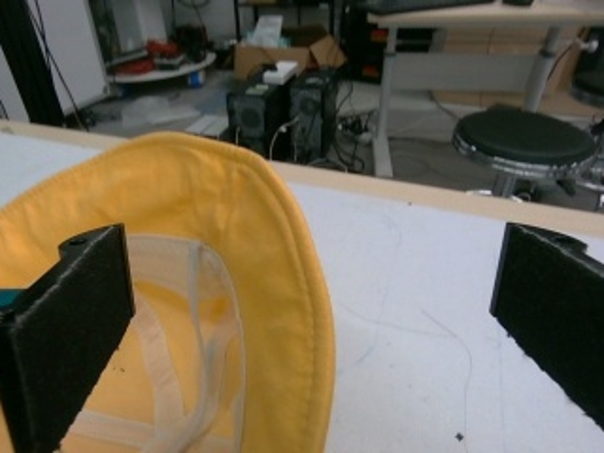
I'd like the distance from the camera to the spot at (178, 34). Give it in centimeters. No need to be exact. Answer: approximately 289 centimeters
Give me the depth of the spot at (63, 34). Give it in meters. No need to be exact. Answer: approximately 1.94 meters
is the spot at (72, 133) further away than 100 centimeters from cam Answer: no
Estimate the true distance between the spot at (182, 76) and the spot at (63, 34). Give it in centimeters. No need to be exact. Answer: approximately 95 centimeters
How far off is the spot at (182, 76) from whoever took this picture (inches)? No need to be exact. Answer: approximately 111 inches
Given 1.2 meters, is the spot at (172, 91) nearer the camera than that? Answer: no
